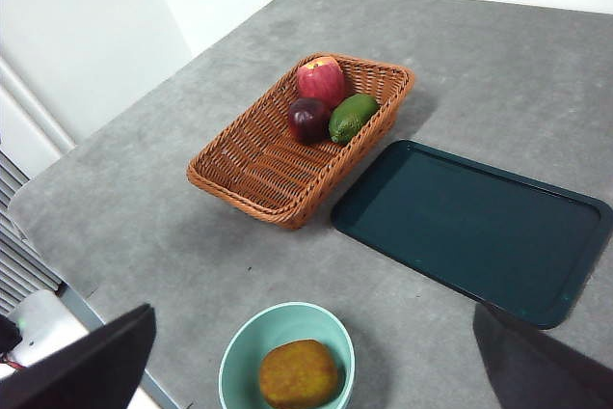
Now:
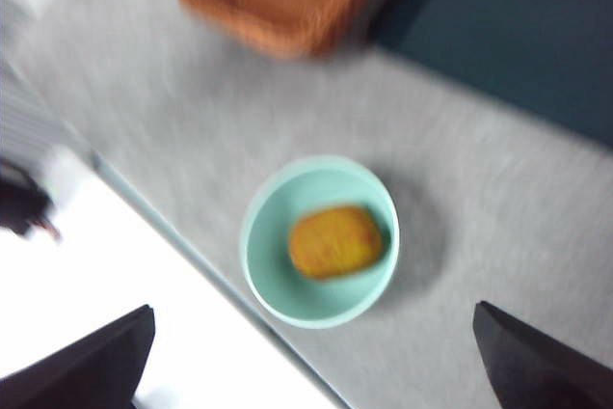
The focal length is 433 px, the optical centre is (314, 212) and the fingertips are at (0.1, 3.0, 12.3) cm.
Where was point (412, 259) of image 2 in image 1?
[362, 395]
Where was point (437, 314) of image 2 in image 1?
out of view
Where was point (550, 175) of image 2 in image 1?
[464, 329]
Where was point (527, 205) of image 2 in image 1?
[449, 352]
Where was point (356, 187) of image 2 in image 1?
[319, 327]
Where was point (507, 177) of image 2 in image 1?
[434, 329]
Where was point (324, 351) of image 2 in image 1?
out of view
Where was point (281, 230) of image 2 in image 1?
[253, 361]
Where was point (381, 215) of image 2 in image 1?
[339, 351]
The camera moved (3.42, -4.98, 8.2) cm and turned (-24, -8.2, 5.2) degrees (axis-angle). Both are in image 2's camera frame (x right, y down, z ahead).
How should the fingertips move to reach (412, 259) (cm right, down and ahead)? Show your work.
In image 1: (362, 395)
Lens distortion: small
Corrected for the turn = (362, 395) rotated by (24, 8.2, -5.2) degrees = (428, 198)
Disparity in y = 198 - 259 = -61 px
Pixels from centre = 198 - 212 = -14 px
Depth = (focal length * move down - pixels from centre * move ahead) / disparity = (433 * (-4.98) - (-14) * 8.2) / (-61) = (-2156.34 - (-114.8)) / (-61) = -2041.54 / (-61) = 33.5 cm
Right of the camera = (x - centre x) * depth / focal length = (412 - 314) * 33.5 / 433 = 7.6 cm
Down from the camera = (y - centre y) * depth / focal length = (259 - 212) * 33.5 / 433 = 3.6 cm
Offset = (right, down, depth) - fingertips = (7.6, 3.6, 33.5) - (0.1, 3.0, 12.3) = (7.5, 0.6, 21.2) cm
Between the fingers? no
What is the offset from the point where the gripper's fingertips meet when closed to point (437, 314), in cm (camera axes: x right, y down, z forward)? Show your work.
In image 1: out of view, so can't triangulate
Estimated depth: about 31.0 cm
Right of the camera = (x - centre x) * depth / focal length = (437 - 314) * 31.0 / 433 = 8.8 cm
Down from the camera = (y - centre y) * depth / focal length = (314 - 212) * 31.0 / 433 = 7.3 cm
Offset = (right, down, depth) - fingertips = (8.8, 7.3, 31.0) - (0.1, 3.0, 12.3) = (8.7, 4.3, 18.7) cm
Between the fingers? no
